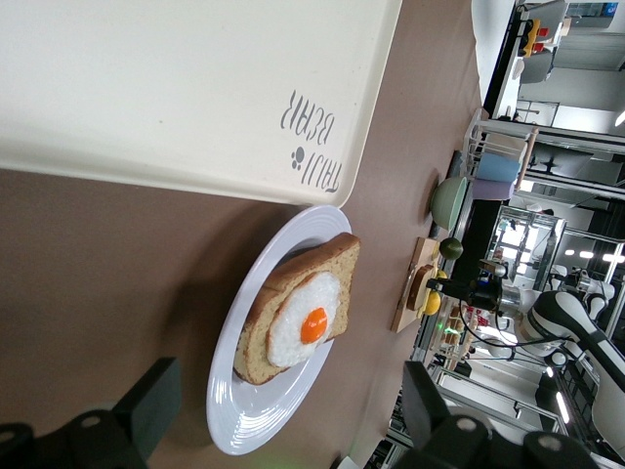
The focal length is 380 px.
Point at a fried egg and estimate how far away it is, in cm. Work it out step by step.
Location: (303, 322)
Opposite edges: (279, 366), (331, 274)
Span in the image = sqrt((331 - 279)^2 + (366 - 274)^2) = 106 px
Real span: about 8.9 cm
Depth = focal length * real span / span in the image = 380 * 8.9 / 106 = 31.9 cm
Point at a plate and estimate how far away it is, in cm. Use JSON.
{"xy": [246, 412], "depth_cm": 30.9}
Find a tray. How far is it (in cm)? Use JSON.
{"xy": [227, 98], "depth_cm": 22.4}
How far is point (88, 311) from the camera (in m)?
0.18
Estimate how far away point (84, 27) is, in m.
0.15
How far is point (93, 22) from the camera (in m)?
0.15
